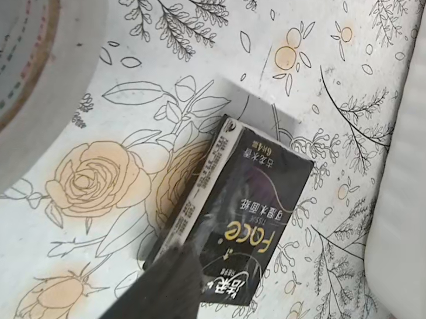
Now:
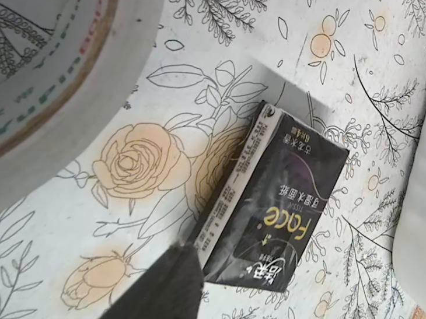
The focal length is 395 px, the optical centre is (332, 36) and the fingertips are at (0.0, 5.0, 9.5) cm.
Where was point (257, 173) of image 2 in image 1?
[218, 188]
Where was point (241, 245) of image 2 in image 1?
[201, 261]
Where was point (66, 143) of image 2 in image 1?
[3, 169]
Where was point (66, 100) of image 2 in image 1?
[4, 126]
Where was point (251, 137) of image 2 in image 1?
[213, 152]
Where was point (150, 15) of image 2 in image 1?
[90, 39]
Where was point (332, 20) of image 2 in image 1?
[297, 33]
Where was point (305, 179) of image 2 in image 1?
[267, 192]
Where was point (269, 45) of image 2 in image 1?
[231, 59]
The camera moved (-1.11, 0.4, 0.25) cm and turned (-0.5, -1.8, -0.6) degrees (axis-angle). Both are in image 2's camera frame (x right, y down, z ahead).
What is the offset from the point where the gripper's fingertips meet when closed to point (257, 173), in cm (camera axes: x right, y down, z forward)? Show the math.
Match in image 1: (218, 188)
Lens distortion: small
Corrected for the turn = (218, 188) rotated by (0.5, 1.8, 0.6) degrees = (230, 182)
Parallax in x = 230 - 257 = -27 px
Pixels from centre = 230 - 332 = -102 px
Depth = (focal length · move right - pixels from centre · move ahead) / parallax = (395 · (-1.11) - (-102) · 0.25) / (-27) = (-438.45 - (-25.5)) / (-27) = -412.95 / (-27) = 15.3 cm
Right of the camera ≈ -2.9 cm
Down from the camera ≈ 5.0 cm
Offset = (right, down, depth) - fingertips = (-2.9, 5.0, 15.3) - (0.0, 5.0, 9.5) = (-2.9, 0.0, 5.8) cm
Would the fingertips close on that exact spot? no
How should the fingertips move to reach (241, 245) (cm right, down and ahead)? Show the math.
Match in image 1: (201, 261)
Lens distortion: small
Corrected for the turn = (201, 261) rotated by (0.5, 1.8, 0.6) degrees = (213, 253)
Parallax in x = 213 - 241 = -28 px
Pixels from centre = 213 - 332 = -119 px
Depth = (focal length · move right - pixels from centre · move ahead) / parallax = (395 · (-1.11) - (-119) · 0.25) / (-28) = (-438.45 - (-29.75)) / (-28) = -408.7 / (-28) = 14.6 cm
Right of the camera ≈ -3.4 cm
Down from the camera ≈ 7.2 cm
Offset = (right, down, depth) - fingertips = (-3.4, 7.2, 14.6) - (0.0, 5.0, 9.5) = (-3.4, 2.2, 5.1) cm
Would the fingertips close on that exact spot? no
